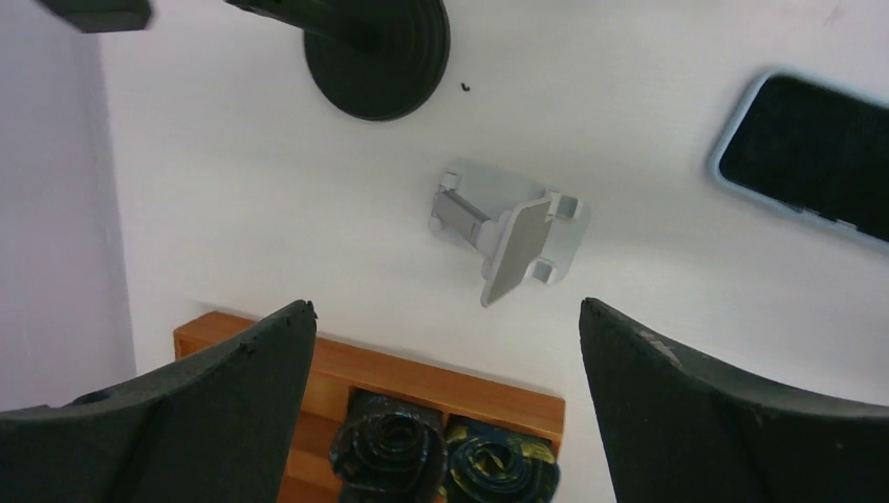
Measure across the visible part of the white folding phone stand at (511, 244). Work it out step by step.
Physical span ~ 11.0 cm
Edge pixels: (432, 213), (569, 267)
Span in the image = sqrt((569 - 432)**2 + (267 - 213)**2) = 147 px
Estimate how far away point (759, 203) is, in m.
0.30
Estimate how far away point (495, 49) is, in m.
0.32
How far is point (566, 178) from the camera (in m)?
0.33
